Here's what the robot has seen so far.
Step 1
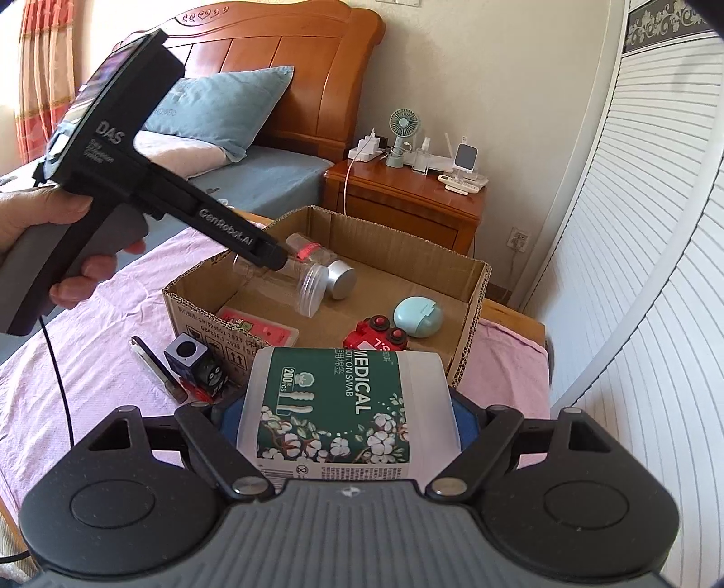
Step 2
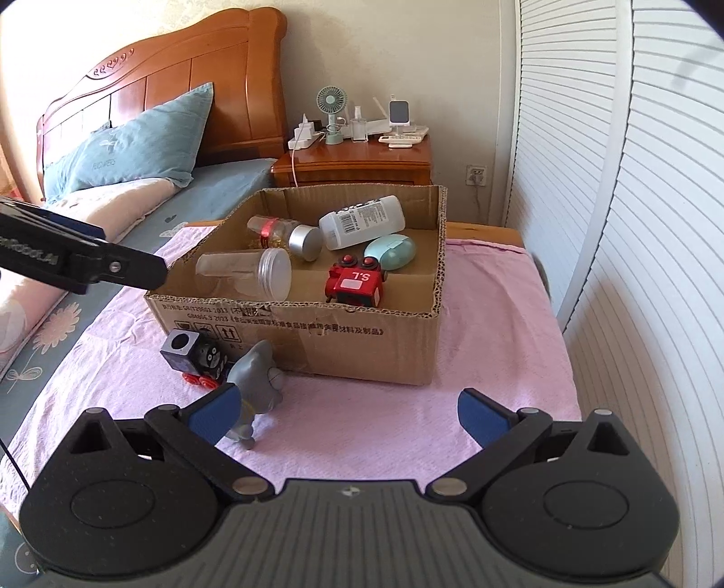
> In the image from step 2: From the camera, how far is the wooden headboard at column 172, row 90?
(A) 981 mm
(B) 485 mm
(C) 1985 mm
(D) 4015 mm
(A) 981 mm
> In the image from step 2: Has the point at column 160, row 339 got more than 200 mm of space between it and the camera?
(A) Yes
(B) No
(A) Yes
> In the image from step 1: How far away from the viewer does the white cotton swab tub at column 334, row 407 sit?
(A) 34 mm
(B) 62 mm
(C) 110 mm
(C) 110 mm
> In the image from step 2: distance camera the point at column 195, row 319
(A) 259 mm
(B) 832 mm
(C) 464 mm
(A) 259 mm
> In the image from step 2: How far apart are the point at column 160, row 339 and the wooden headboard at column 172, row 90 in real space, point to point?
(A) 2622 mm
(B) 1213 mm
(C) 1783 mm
(B) 1213 mm
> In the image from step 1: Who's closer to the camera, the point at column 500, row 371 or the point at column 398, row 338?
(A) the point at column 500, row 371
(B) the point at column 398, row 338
(B) the point at column 398, row 338
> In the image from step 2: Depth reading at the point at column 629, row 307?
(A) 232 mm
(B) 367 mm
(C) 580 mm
(B) 367 mm
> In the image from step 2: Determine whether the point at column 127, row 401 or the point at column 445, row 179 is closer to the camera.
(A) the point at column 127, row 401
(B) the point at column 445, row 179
(A) the point at column 127, row 401
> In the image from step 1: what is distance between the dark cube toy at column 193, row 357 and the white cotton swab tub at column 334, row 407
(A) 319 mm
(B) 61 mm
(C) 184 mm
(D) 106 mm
(C) 184 mm
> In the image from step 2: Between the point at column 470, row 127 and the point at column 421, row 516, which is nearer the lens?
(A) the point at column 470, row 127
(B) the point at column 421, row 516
(B) the point at column 421, row 516
